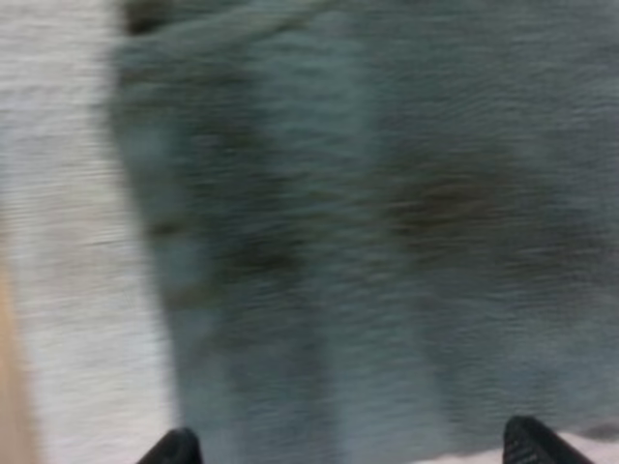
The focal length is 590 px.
Depth of the spot at pixel (x=514, y=208) from the viewer? Roughly is fine. roughly 19 cm
what is distance of the spot at pixel (x=527, y=350) to the camera
Roughly is fine. roughly 20 cm
Taking 31 cm as the threshold, is the spot at pixel (x=572, y=101) beyond it from the camera? Yes or no? no
